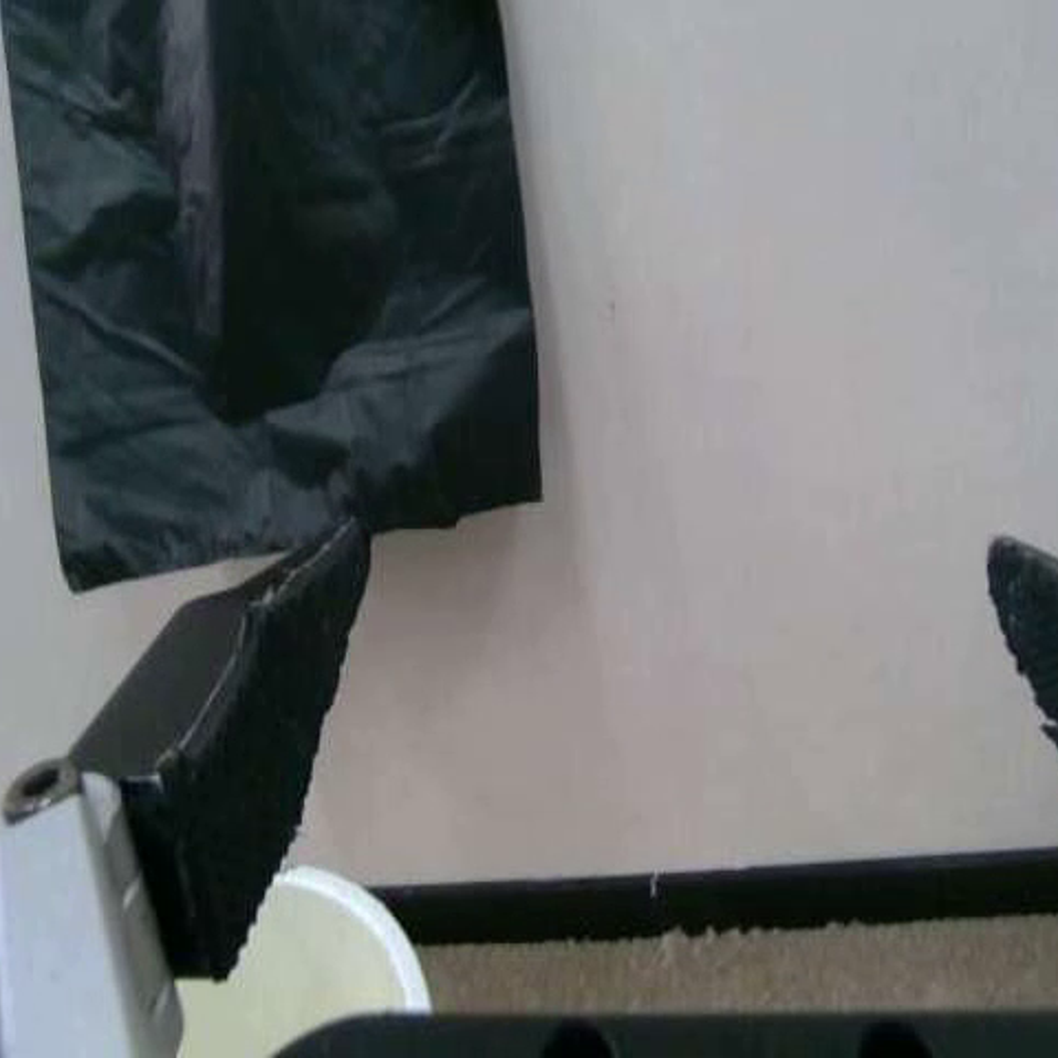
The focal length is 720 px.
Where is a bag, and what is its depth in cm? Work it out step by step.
Location: (281, 263)
Endpoints: (32, 297), (522, 245)
Size in pixels = √((522 - 32)² + (297 - 245)²) = 493 px
Real size ≈ 29.1 cm
Distance = focal length × real size / size in pixels = 720 × 29.1 / 493 = 42.5 cm
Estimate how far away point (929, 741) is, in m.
0.613
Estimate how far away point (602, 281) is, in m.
0.516
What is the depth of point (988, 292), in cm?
50.3
